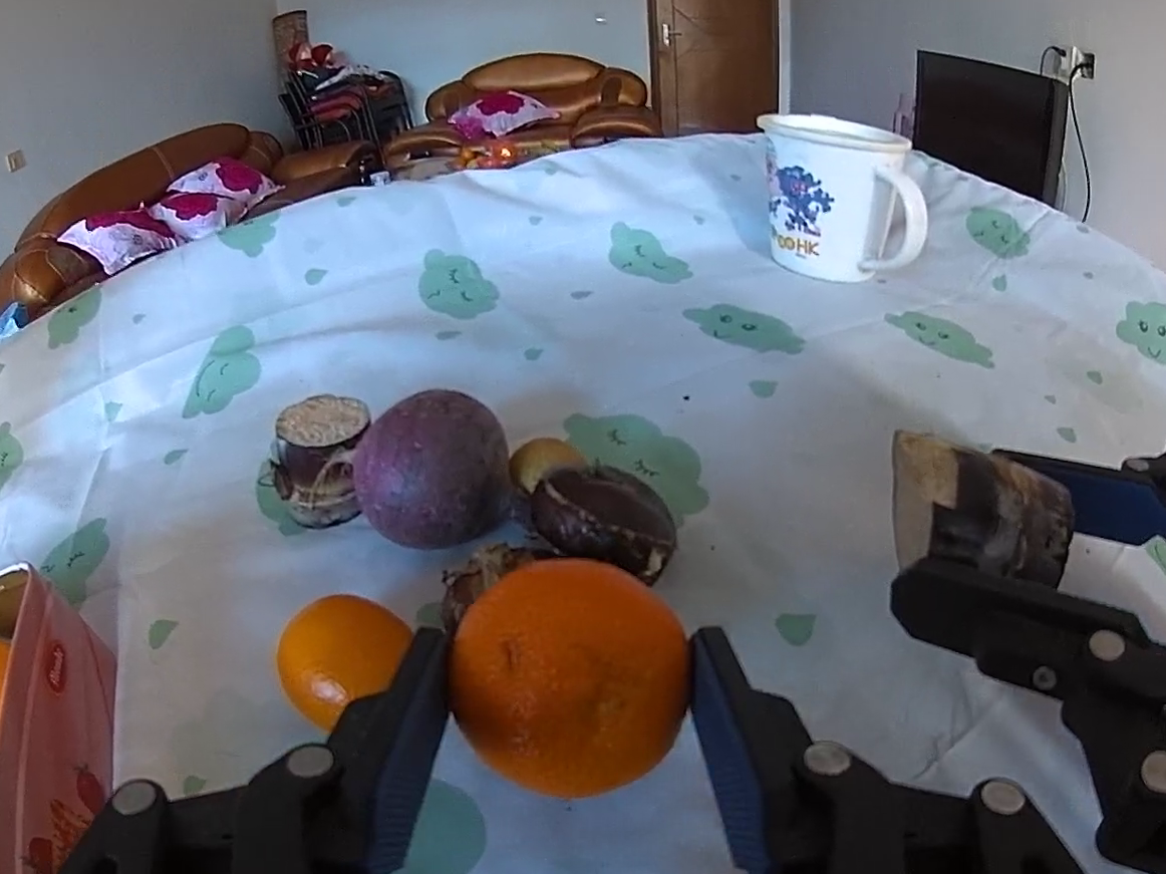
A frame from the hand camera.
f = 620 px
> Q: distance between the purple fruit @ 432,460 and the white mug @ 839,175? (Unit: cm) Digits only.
28.6
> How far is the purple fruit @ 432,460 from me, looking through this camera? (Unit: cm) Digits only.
17.0
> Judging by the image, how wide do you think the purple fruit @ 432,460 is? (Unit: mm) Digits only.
46
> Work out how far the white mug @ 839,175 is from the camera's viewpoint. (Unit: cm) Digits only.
29.4
